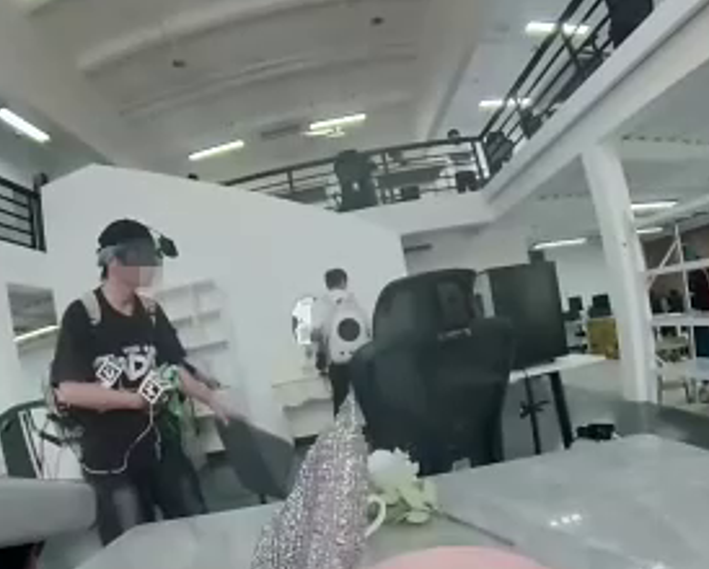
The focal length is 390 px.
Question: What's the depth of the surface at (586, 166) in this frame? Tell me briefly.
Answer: Around 3.43 metres.

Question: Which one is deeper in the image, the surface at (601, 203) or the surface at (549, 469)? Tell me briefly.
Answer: the surface at (601, 203)

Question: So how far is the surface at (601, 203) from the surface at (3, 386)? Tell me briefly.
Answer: The distance is about 5.78 metres.

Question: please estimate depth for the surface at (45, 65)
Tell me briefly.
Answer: That's 4.00 metres.

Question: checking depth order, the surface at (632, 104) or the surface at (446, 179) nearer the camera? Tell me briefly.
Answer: The closer one is the surface at (632, 104).

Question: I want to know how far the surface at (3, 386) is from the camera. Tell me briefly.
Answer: It's 2.90 metres away.

